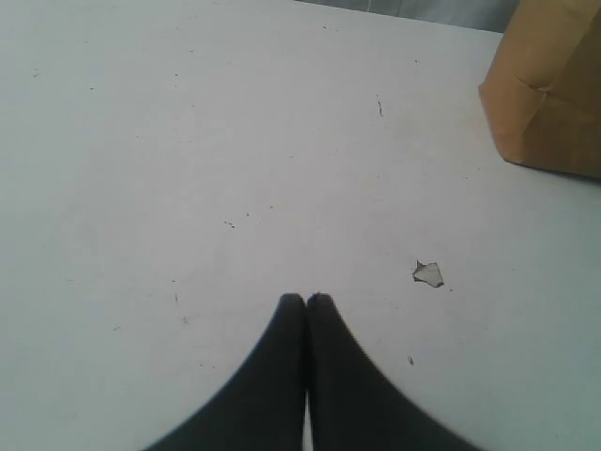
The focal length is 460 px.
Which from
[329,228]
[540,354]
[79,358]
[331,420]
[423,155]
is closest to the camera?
[331,420]

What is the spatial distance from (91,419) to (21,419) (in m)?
0.030

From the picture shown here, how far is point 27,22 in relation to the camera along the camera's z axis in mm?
483

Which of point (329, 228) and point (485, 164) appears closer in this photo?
point (329, 228)

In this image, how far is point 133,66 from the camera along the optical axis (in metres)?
0.450

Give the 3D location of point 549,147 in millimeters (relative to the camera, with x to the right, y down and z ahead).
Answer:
(212, -48, 395)

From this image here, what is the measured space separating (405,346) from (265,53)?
36.2 centimetres

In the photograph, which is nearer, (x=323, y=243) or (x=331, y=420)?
(x=331, y=420)

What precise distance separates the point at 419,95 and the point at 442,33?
192mm

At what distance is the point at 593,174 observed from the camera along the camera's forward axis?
408mm

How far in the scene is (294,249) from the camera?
30.7 centimetres

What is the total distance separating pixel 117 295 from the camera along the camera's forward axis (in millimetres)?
262

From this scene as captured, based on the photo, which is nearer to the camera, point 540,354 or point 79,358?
point 79,358

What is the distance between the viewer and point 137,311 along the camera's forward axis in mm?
256

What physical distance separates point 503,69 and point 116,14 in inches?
16.31

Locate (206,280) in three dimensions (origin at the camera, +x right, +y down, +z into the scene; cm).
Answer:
(-5.6, 4.6, 27.8)

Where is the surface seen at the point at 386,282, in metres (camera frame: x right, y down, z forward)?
(0.056, 0.050, 0.298)

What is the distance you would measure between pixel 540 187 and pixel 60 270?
1.222 ft

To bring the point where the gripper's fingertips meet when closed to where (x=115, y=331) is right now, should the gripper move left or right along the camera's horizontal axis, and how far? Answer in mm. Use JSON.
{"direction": "left", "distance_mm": 99}

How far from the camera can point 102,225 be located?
11.79 inches

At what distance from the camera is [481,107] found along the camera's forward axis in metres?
0.488

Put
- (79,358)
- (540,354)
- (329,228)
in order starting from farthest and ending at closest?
1. (329,228)
2. (540,354)
3. (79,358)

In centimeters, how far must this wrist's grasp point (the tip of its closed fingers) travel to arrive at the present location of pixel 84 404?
15.2

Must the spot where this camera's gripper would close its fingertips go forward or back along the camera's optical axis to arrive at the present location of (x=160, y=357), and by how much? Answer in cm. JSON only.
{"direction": "forward", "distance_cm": 11.8}

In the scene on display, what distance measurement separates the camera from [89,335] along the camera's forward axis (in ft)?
0.793

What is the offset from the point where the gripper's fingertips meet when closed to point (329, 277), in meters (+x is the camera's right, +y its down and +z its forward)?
(0.018, 0.015, 0.174)
